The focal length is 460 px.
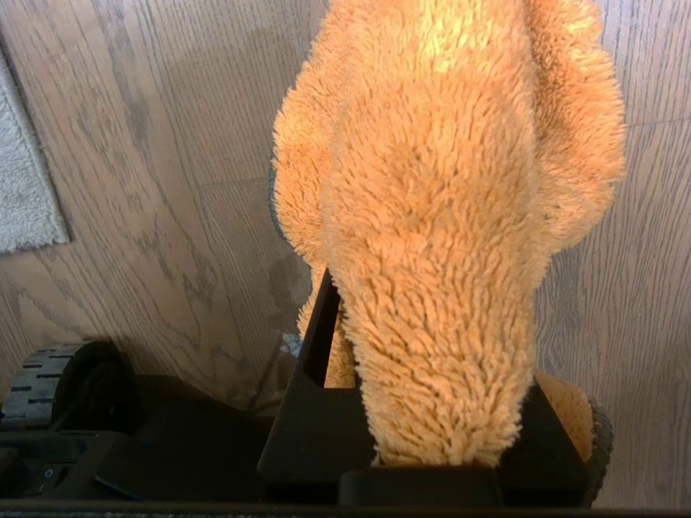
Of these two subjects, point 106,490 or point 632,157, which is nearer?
point 106,490

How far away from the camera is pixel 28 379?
0.449 metres

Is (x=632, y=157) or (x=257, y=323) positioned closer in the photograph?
(x=632, y=157)

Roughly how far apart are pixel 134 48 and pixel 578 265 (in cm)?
49.2

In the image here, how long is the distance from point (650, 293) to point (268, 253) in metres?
0.427

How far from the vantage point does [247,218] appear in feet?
1.589

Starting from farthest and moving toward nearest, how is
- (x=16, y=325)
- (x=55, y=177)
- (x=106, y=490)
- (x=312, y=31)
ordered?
(x=16, y=325) → (x=55, y=177) → (x=312, y=31) → (x=106, y=490)

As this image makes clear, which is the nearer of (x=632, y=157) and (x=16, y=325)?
(x=632, y=157)

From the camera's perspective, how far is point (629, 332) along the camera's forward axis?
53.1 centimetres

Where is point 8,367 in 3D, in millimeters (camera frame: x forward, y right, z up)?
(571, -410, -133)

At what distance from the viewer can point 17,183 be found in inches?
18.23

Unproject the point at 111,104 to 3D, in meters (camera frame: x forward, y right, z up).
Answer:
(0.443, -0.222, 0.147)

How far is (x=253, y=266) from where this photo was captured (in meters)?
0.506

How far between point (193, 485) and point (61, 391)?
0.572 ft

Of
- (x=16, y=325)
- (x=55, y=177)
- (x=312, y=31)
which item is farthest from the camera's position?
(x=16, y=325)

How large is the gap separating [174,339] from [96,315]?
90 millimetres

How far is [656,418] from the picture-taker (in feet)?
1.899

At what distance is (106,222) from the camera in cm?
49.1

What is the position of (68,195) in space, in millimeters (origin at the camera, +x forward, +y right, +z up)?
(480, -285, 66)

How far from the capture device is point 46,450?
377 mm

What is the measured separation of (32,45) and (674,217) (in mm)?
648

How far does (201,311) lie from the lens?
0.530 meters

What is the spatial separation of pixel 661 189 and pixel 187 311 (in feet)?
1.713
